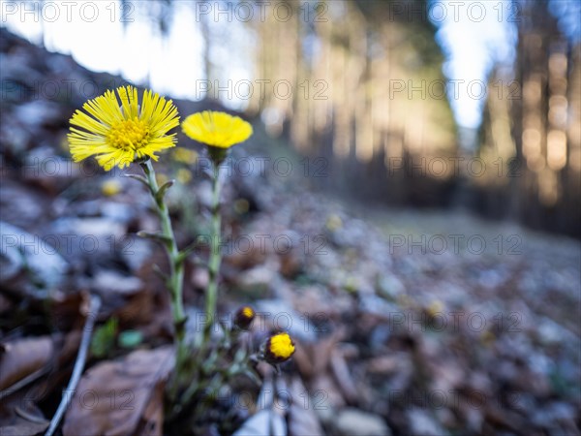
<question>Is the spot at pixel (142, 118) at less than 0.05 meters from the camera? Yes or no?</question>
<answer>no</answer>
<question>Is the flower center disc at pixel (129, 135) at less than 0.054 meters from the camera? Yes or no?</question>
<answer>no</answer>
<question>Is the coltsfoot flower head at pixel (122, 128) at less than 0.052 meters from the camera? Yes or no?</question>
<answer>no</answer>
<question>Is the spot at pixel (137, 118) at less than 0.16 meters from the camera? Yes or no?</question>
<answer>yes</answer>
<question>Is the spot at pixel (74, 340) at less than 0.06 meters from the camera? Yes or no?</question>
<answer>no</answer>
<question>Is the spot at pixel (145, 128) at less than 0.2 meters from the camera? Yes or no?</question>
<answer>yes</answer>
